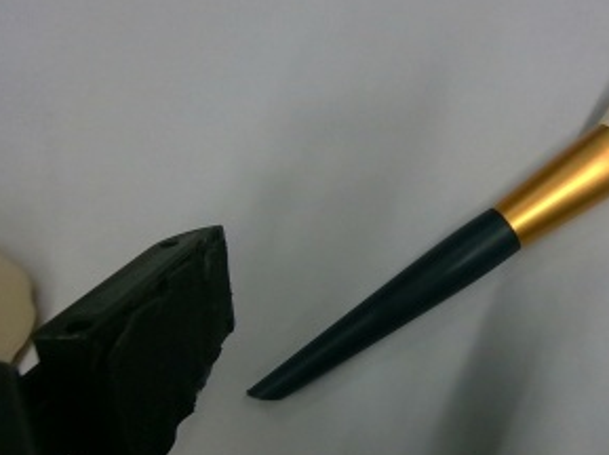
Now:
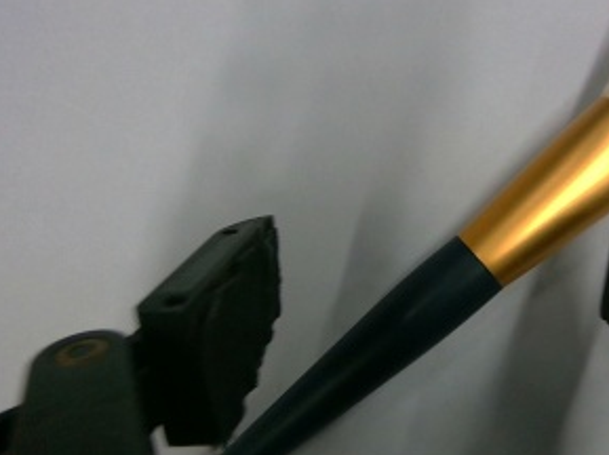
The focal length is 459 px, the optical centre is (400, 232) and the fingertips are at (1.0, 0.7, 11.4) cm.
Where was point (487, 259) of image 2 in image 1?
[512, 223]
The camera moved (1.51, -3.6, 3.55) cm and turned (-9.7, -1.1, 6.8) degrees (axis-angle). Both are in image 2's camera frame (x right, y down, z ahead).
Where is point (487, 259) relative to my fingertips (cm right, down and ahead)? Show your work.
Match in image 1: (512, 223)
Lens distortion: small
Corrected for the turn = (512, 223) rotated by (9.7, 1.1, -6.8) degrees = (517, 130)
Parallax in y = 130 - 259 = -129 px
Pixels from centre = 130 - 232 = -102 px
Depth = (focal length * move down - pixels from centre * move ahead) / parallax = (459 * (-3.6) - (-102) * 3.55) / (-129) = (-1652.4 - (-362.1)) / (-129) = -1290.3 / (-129) = 10.0 cm
Right of the camera = (x - centre x) * depth / focal length = (487 - 400) * 10.0 / 459 = 1.9 cm
Down from the camera = (y - centre y) * depth / focal length = (259 - 232) * 10.0 / 459 = 0.6 cm
From the fingertips = (right, down, depth) - fingertips = (1.9, 0.6, 10.0) - (1.0, 0.7, 11.4) = (0.9, -0.1, -1.4) cm
Between the fingers? yes
